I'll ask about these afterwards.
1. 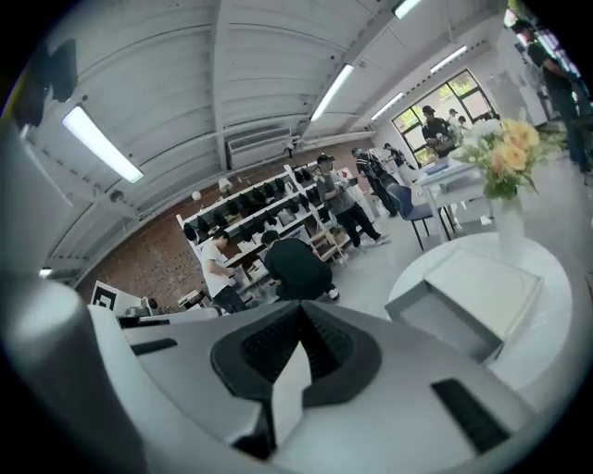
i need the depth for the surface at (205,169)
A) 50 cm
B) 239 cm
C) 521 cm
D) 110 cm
B
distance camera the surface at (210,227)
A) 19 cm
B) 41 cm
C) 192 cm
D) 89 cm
C
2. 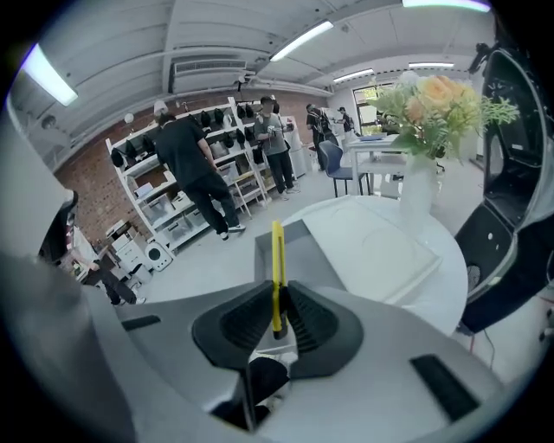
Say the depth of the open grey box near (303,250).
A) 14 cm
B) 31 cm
B
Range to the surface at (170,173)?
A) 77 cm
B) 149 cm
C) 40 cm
B
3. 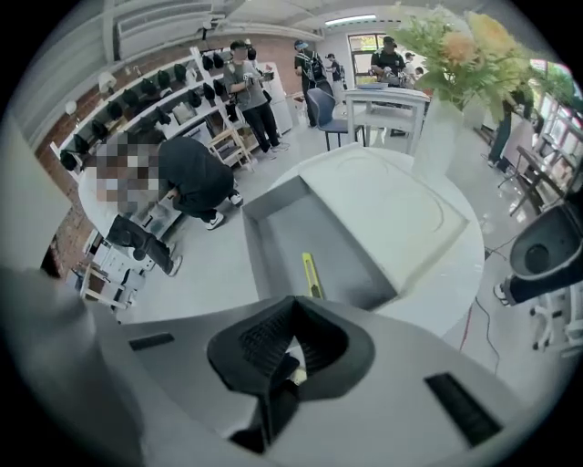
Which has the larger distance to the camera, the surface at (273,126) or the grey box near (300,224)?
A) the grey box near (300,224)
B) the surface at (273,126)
B
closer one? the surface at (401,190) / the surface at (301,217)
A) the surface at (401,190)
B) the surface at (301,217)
A
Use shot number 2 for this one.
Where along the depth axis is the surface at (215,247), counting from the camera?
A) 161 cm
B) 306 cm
A
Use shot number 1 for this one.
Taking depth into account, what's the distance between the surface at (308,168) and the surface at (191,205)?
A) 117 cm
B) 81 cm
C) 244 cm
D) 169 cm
C
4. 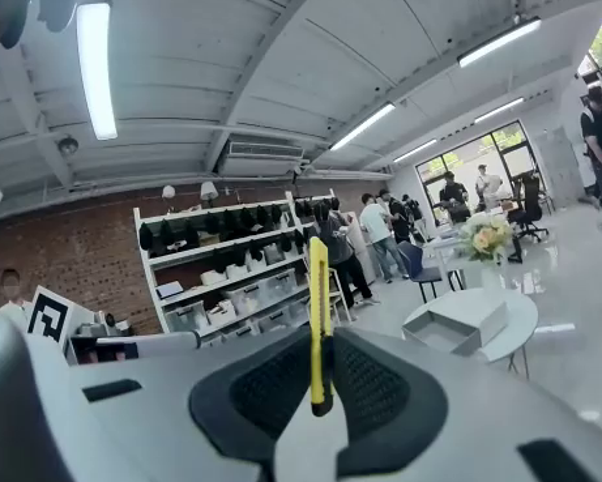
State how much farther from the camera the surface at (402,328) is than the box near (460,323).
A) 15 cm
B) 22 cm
A
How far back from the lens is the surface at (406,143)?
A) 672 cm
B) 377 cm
B
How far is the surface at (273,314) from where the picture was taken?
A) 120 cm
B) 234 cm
B
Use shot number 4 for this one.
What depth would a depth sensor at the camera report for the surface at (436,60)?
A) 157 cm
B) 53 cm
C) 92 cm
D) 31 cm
A
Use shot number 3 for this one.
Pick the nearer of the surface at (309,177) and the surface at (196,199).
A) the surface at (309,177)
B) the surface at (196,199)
A
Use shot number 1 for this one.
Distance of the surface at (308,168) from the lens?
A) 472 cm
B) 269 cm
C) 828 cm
B
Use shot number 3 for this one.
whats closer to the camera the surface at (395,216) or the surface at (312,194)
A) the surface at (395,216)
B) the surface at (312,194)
A
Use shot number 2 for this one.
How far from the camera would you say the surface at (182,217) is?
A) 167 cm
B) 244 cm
A
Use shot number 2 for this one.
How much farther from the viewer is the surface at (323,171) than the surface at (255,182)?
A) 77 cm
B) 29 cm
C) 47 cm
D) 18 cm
A
